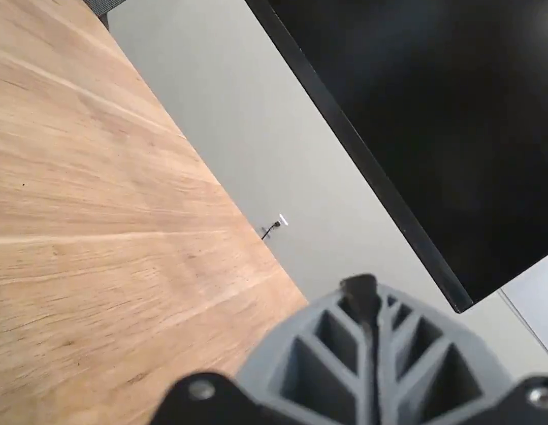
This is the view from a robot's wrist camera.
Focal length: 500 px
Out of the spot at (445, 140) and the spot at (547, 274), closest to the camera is the spot at (445, 140).
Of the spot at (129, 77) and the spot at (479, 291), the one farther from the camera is the spot at (129, 77).
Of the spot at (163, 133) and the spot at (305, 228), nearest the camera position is the spot at (163, 133).
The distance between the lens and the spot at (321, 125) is two hundred sixty-eight centimetres.
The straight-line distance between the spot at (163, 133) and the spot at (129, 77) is thirteen centimetres.
